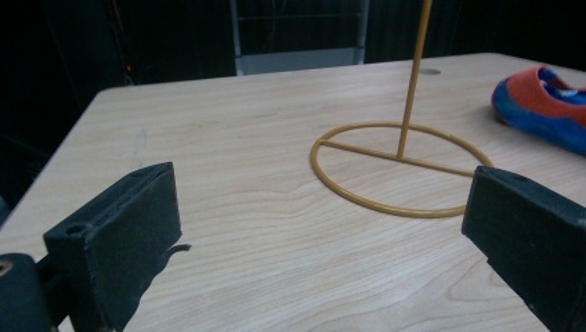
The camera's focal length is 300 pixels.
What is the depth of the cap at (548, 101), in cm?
31.5
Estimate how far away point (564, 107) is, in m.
0.275
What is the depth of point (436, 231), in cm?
19.9
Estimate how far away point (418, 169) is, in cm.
26.5
